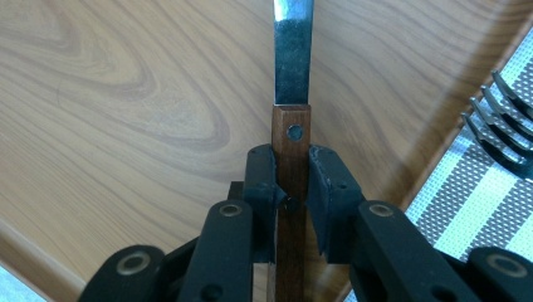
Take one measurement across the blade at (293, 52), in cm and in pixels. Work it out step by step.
Actual span ≈ 1.0 cm
Edges: (275, 52), (309, 52)
Span in the image = 309 - 275 = 34 px
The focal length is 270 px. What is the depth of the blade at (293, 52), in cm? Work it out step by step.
Distance from the camera = focal length * actual span / span in the image = 270 * 1.0 / 34 = 7.9 cm
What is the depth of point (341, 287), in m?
0.124
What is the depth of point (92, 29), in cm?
13.7
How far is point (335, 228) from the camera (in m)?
0.073
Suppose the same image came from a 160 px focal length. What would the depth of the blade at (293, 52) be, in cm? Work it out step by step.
Distance from the camera = focal length * actual span / span in the image = 160 * 1.0 / 34 = 4.7 cm
